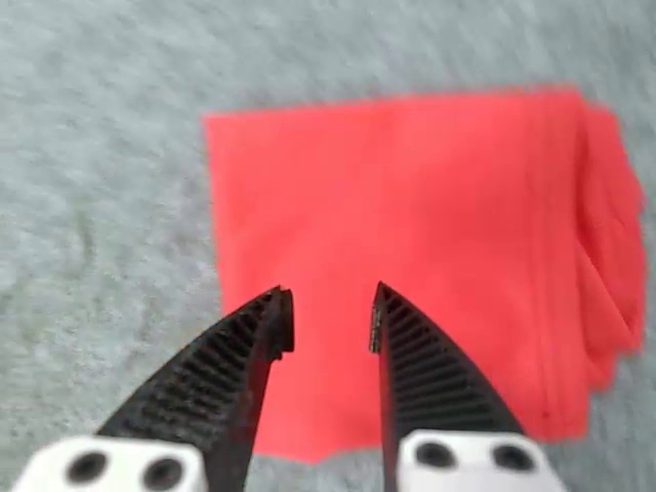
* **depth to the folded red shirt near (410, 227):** 20.0 centimeters
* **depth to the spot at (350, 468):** 21.5 centimeters
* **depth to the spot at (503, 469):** 7.5 centimeters
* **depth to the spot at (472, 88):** 21.4 centimeters
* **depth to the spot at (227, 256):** 20.8 centimeters
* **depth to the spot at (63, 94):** 21.5 centimeters
